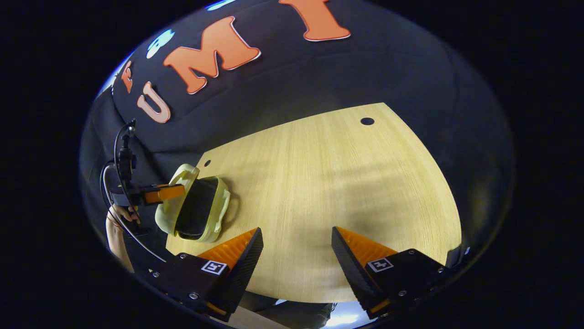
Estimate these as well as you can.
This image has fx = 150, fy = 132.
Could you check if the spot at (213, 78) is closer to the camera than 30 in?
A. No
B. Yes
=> B. Yes
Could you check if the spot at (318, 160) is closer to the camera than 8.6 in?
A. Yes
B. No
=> B. No
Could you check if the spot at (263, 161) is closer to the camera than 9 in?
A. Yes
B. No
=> B. No
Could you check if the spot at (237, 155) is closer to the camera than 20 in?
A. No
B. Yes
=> A. No
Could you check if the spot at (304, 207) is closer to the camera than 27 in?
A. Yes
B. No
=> A. Yes
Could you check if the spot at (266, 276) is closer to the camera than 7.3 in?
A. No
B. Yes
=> A. No
